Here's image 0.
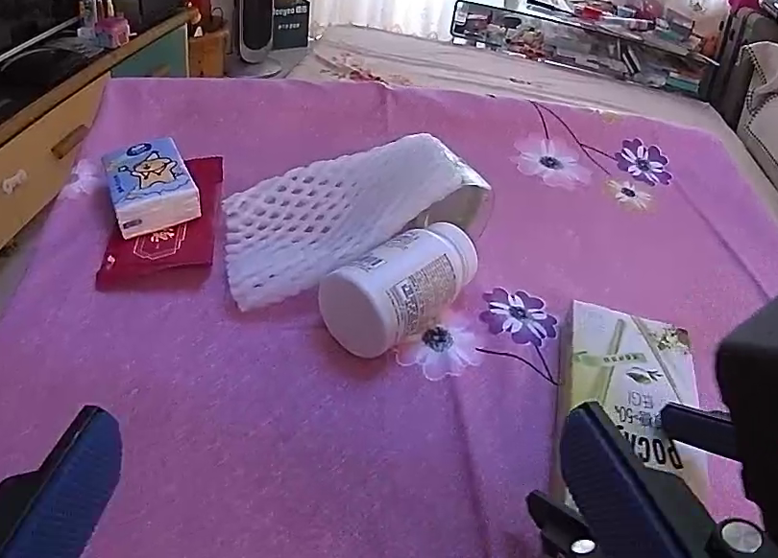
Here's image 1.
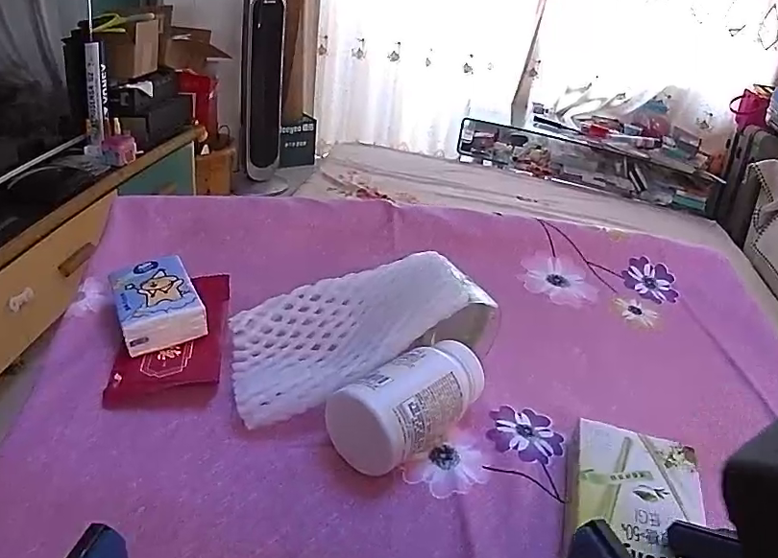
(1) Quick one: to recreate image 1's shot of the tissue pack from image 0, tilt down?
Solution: no
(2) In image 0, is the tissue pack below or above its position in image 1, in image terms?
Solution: above
